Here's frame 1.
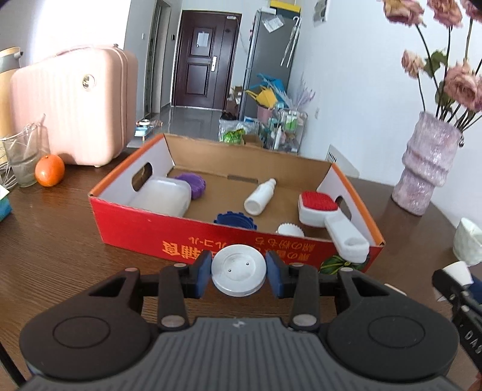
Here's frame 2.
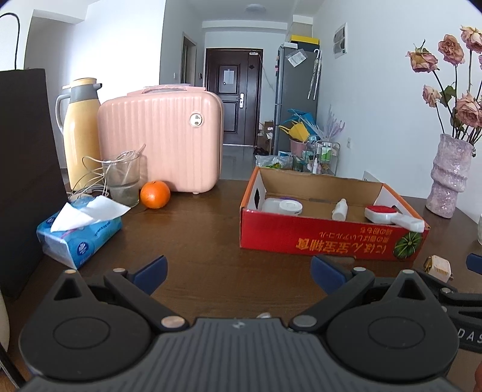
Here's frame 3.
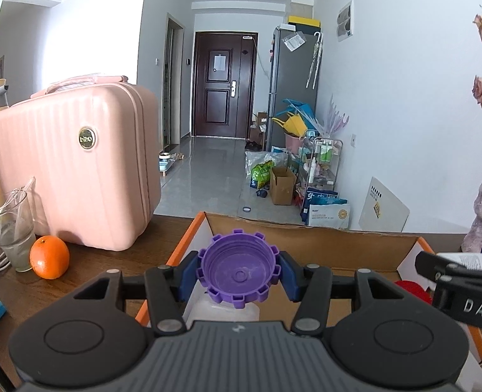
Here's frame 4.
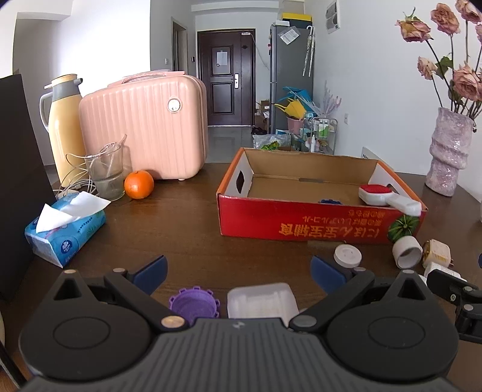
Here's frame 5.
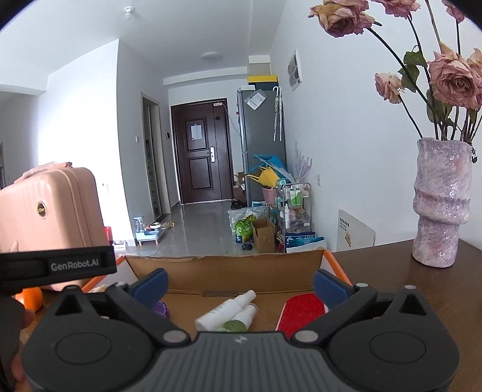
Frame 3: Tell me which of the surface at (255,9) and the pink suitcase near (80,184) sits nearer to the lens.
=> The pink suitcase near (80,184).
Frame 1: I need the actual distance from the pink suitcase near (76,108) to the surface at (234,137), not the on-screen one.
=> 218.4 centimetres.
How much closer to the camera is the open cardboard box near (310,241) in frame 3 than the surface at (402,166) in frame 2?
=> 68.6 centimetres.
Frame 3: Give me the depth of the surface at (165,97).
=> 314.3 centimetres.
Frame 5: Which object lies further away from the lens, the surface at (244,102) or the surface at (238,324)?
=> The surface at (244,102).
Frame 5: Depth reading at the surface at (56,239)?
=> 28.8 centimetres.
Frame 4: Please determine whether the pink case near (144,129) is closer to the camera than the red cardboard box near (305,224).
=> No.
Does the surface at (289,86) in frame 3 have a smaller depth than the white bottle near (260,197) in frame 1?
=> No.
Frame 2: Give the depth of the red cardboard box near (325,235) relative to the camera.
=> 31.5 centimetres.
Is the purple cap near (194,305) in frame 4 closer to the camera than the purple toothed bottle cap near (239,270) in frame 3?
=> No.
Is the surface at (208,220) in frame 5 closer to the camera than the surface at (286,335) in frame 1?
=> No.
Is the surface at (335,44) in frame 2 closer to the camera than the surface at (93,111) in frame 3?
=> No.
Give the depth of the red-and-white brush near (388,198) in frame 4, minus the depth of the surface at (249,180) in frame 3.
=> -226.7 centimetres.
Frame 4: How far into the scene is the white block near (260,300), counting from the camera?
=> 19.5 centimetres.
